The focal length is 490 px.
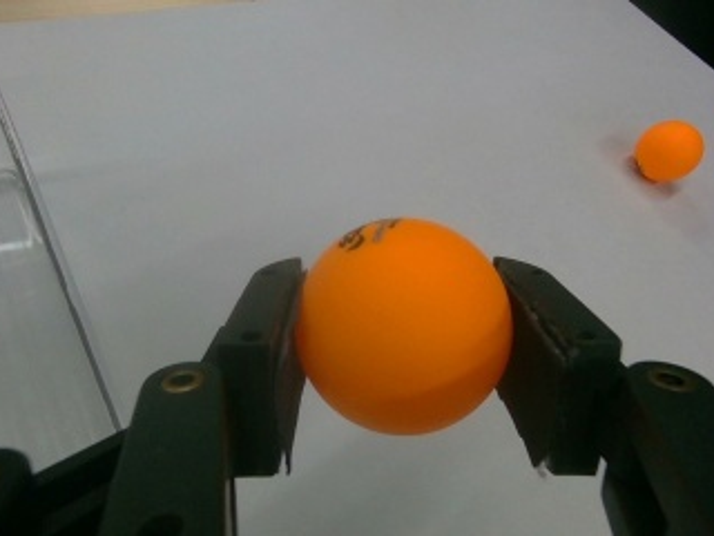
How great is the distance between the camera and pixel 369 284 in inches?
2.75

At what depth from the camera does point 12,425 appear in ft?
0.546

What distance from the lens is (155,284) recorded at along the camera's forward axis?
0.207 m

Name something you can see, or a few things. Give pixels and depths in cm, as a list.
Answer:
- small ball (670,150): 31.3 cm
- held orange ball (407,329): 6.9 cm

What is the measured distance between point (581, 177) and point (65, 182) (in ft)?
0.991

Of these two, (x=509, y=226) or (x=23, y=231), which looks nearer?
(x=23, y=231)

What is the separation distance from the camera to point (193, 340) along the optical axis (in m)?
0.198

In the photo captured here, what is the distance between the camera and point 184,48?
29.1cm

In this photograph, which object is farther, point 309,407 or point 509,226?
point 509,226

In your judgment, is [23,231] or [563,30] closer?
[23,231]

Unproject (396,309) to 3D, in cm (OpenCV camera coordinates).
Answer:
(0.5, 0.6, 6.8)

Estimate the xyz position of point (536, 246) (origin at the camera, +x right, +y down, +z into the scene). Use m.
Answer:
(0.102, -0.012, 0.278)

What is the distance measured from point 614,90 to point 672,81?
79mm

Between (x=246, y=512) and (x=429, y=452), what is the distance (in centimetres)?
7.5

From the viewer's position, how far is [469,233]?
0.886ft

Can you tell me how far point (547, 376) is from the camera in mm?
69

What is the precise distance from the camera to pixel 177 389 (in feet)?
0.218

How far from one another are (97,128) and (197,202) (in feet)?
0.220
